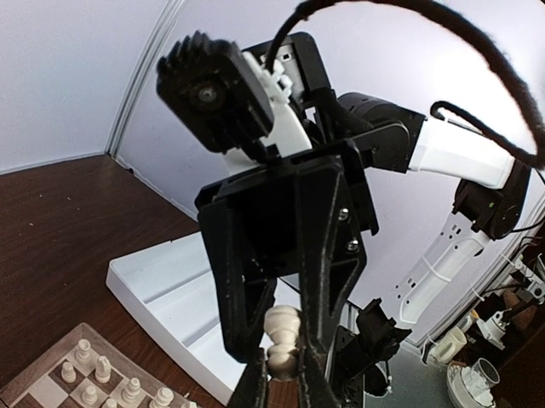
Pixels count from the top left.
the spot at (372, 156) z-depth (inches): 8.4
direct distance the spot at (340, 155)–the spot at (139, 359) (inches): 13.1
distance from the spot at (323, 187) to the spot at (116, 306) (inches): 14.1
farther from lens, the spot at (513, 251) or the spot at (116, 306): spot at (513, 251)
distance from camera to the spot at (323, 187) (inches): 5.0
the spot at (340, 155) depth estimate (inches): 5.9
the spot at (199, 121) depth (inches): 4.6
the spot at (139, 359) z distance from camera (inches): 11.7
